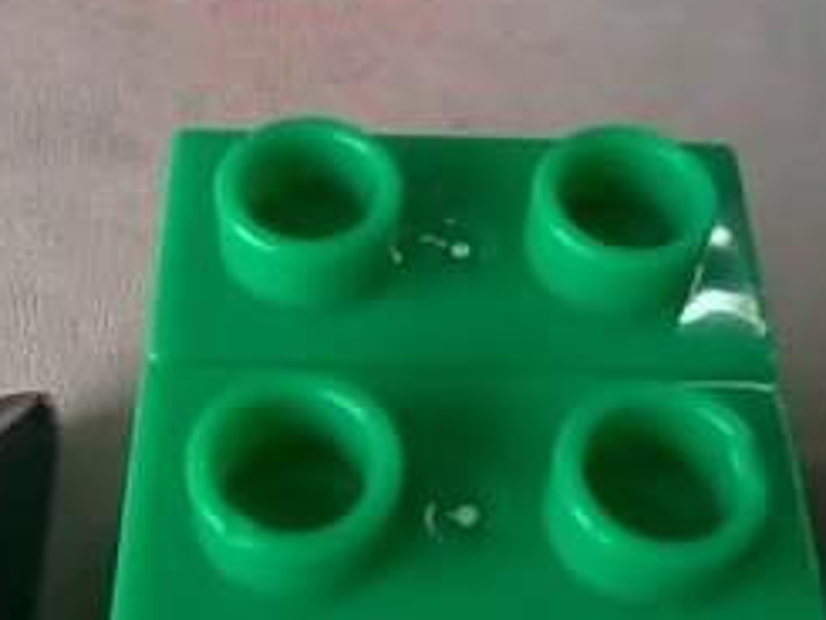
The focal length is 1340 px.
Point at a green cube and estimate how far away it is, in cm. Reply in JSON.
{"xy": [473, 608], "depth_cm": 6.7}
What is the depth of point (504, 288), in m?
0.079
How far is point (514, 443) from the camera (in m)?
0.073
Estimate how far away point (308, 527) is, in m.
0.071
